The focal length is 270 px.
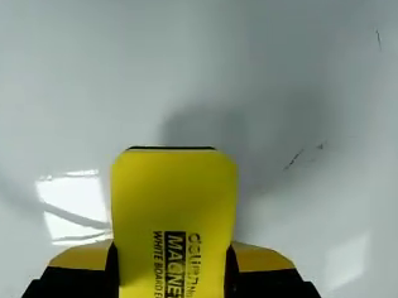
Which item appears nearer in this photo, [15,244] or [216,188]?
[216,188]

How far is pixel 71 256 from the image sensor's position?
82 millimetres

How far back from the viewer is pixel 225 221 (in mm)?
96

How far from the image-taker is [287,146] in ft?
0.562

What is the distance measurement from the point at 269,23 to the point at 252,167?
97 millimetres

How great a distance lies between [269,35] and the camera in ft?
0.533

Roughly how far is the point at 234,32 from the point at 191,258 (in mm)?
135

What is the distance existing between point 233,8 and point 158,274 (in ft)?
0.524

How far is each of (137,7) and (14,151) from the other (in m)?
0.129

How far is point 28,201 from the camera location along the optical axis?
0.156 meters

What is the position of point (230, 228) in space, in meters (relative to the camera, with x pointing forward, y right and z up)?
(0.097, 0.012, -0.030)

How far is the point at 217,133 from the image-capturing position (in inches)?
6.51

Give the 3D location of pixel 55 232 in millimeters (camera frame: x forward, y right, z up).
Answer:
(161, -98, -61)

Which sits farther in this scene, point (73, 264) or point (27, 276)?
point (27, 276)

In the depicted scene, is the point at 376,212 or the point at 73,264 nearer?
the point at 73,264

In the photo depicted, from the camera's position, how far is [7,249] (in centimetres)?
15.8

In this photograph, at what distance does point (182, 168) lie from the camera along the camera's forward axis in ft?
0.311
